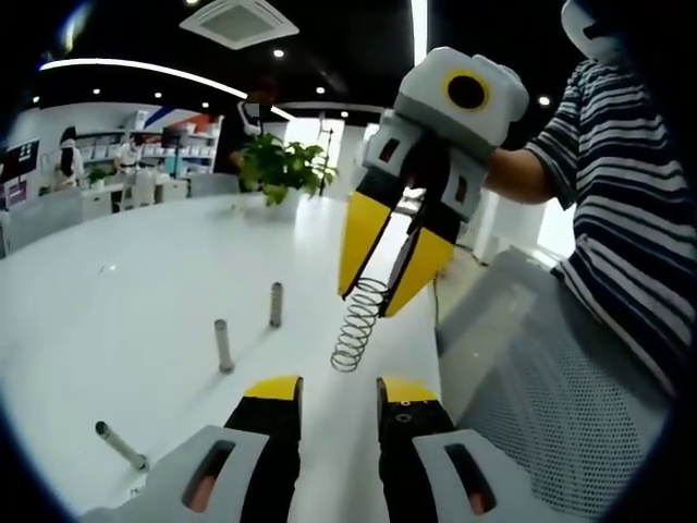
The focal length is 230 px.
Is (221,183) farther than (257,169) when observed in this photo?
Yes

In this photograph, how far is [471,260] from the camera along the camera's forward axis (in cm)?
389.4

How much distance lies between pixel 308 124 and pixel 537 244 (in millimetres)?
5138

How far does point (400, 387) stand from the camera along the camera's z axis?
0.313 feet

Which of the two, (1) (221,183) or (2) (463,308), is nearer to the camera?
(2) (463,308)

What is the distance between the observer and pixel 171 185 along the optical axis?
2172 millimetres

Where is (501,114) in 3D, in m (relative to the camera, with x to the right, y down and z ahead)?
(0.096, -0.095, 0.093)

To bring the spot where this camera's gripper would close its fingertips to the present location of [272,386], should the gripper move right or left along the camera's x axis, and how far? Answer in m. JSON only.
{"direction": "left", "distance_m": 0.035}

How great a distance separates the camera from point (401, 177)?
120 millimetres

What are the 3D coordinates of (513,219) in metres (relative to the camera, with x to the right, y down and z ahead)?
(3.131, -0.946, 3.391)

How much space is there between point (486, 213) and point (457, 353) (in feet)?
15.427

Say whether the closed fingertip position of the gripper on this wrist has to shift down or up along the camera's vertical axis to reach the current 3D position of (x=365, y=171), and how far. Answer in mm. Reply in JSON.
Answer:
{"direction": "up", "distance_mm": 113}

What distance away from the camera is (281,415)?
70 millimetres

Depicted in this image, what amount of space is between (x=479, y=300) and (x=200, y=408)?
0.366 meters

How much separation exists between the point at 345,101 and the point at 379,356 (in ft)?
15.742

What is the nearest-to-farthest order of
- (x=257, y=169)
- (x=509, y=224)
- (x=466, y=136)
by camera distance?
1. (x=466, y=136)
2. (x=257, y=169)
3. (x=509, y=224)

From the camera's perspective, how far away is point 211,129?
150.76 inches

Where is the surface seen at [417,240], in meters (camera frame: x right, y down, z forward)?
(0.035, -0.014, 0.106)

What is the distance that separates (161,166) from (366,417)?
4335mm

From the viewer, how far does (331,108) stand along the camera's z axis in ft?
12.900

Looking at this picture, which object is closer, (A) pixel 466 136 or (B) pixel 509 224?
(A) pixel 466 136

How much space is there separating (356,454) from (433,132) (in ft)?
0.807

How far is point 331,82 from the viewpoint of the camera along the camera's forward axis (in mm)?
3002

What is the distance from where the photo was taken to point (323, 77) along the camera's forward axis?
2926mm

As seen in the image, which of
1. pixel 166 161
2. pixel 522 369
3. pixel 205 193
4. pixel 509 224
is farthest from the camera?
pixel 509 224

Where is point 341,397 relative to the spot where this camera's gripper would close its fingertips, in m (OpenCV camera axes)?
(-0.007, 0.061, 0.079)

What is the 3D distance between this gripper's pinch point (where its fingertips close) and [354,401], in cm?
10.1
